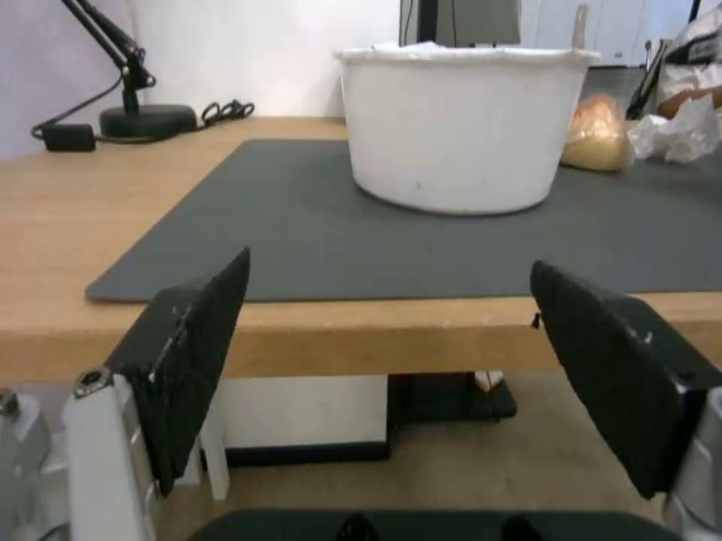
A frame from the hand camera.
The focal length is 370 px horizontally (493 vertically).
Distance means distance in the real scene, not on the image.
* **distance pixel (x=166, y=182) to pixel (x=599, y=213):** 42 cm
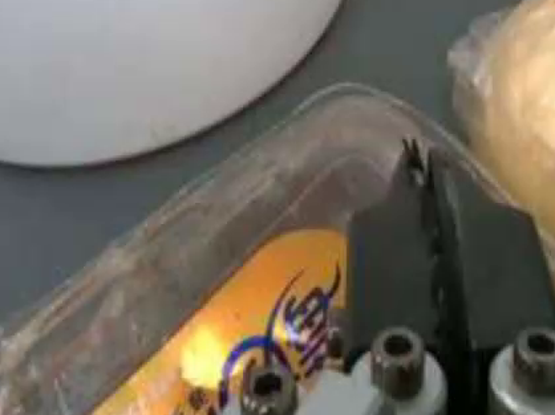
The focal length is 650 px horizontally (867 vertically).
* **distance pixel (x=511, y=163) to pixel (x=331, y=406):** 12 cm
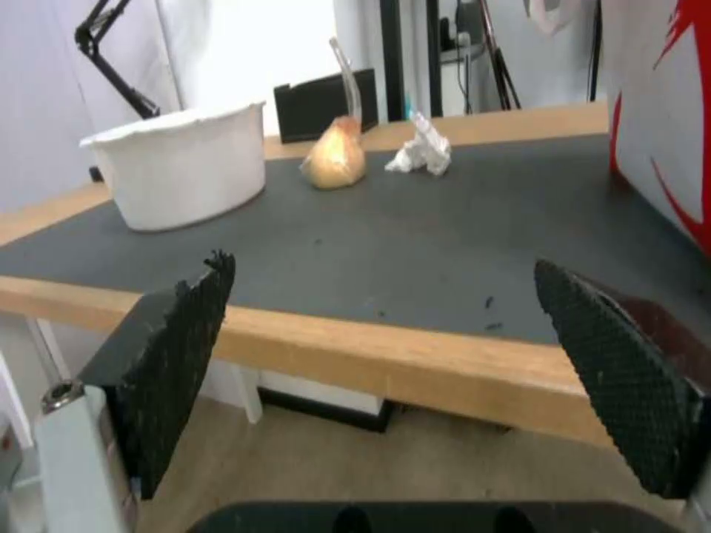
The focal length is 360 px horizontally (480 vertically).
* **distance pixel (x=20, y=337) to pixel (x=72, y=60):** 84 cm
